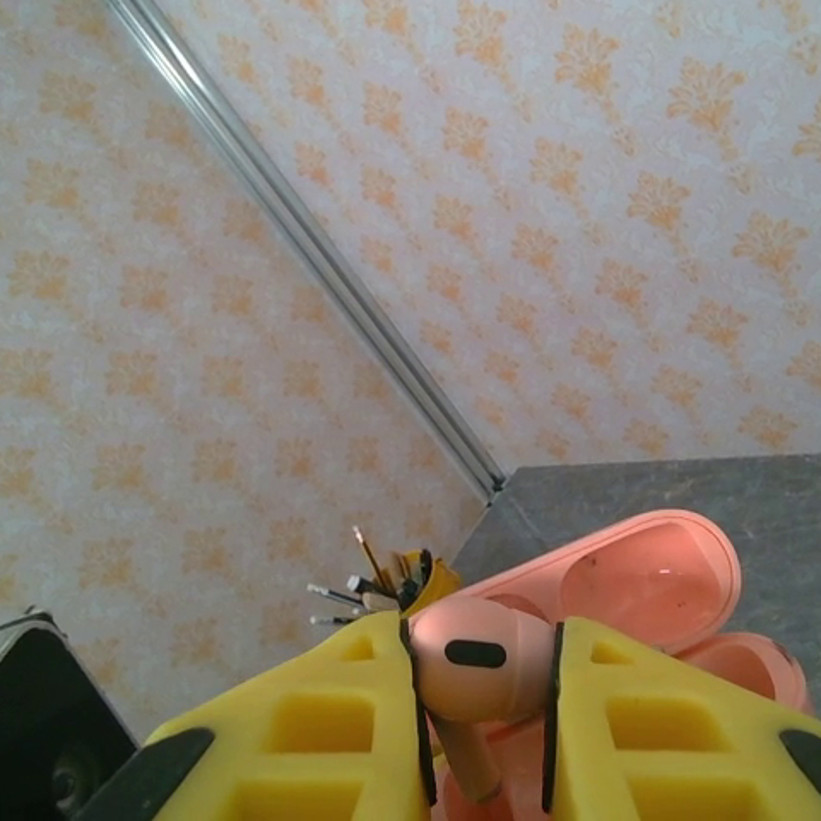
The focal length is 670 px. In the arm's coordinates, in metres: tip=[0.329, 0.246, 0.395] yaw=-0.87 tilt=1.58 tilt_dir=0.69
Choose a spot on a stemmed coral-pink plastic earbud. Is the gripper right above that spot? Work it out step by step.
Stemmed coral-pink plastic earbud: pixel (481, 650)
Going straight down, the gripper lands at: (497, 656)
Error right in the picture ≈ 0.004 m
Error up in the picture ≈ -0.008 m
Picture right, in the arm's axes = (cos(yaw), sin(yaw)) = (cos(-0.87), sin(-0.87)) = (0.645, -0.764)
Picture up, in the arm's axes = (-sin(yaw), cos(yaw)) = (0.764, 0.645)
Move = error right × picture right + error up × picture up = 0.004 × (0.645, -0.764) + (-0.008) × (0.764, 0.645) = (-0.004, -0.008) m
Target = tip + move = (0.329, 0.246) + (-0.004, -0.008) = (0.325, 0.238) m
Distance to move = √((-0.004)² + (-0.008)²) = 0.009 m
Lined up (within 0.02 m)? 0.009 < 0.02, so yes
